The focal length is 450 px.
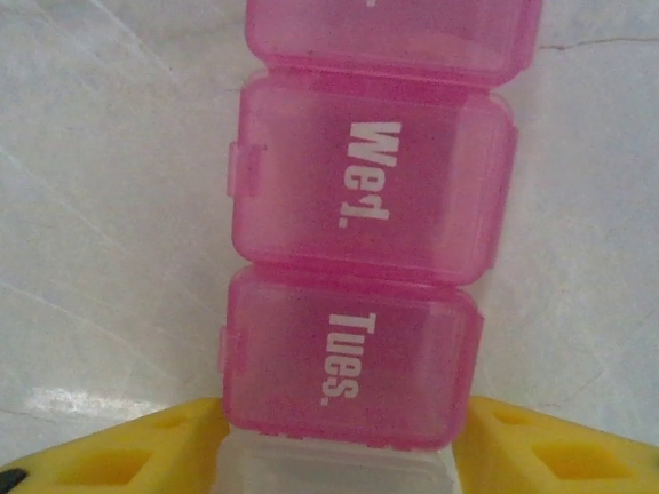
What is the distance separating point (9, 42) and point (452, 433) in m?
0.107

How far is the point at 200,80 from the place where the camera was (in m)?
0.084

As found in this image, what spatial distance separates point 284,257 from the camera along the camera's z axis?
68mm

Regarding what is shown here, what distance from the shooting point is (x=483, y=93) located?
64 mm

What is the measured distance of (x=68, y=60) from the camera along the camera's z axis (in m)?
0.085

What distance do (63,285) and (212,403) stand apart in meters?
0.041

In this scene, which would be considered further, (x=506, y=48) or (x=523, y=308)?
(x=523, y=308)

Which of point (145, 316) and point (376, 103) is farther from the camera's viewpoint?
point (145, 316)

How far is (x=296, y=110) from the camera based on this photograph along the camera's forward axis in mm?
63

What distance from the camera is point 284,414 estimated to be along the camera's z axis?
73mm

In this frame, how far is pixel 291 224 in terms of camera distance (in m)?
0.067

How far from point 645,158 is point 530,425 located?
0.054m

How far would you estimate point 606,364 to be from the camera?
9.2cm

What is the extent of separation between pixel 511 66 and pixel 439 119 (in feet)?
0.039

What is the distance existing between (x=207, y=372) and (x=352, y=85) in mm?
67

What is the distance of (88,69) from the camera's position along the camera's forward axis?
0.085 metres

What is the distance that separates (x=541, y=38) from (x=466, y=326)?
2.12 inches

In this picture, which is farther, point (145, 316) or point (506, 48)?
point (145, 316)

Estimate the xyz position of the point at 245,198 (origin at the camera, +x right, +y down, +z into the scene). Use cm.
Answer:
(-1.2, -0.7, 6.6)

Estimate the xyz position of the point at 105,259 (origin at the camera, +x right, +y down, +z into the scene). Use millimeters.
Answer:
(-46, 2, 92)

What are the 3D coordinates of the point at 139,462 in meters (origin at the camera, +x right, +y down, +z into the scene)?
(-0.030, 0.034, 0.069)
